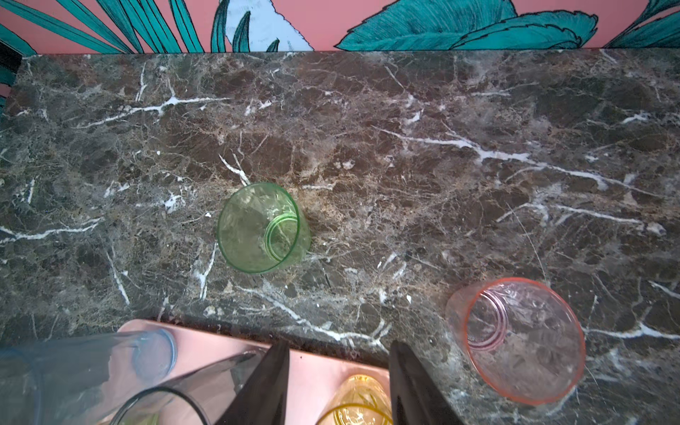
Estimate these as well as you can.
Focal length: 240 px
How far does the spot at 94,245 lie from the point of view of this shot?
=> 35.7 cm
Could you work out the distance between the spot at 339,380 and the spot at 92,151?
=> 50.4 cm
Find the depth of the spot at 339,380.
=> 27.3 cm
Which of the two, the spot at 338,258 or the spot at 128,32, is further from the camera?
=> The spot at 128,32
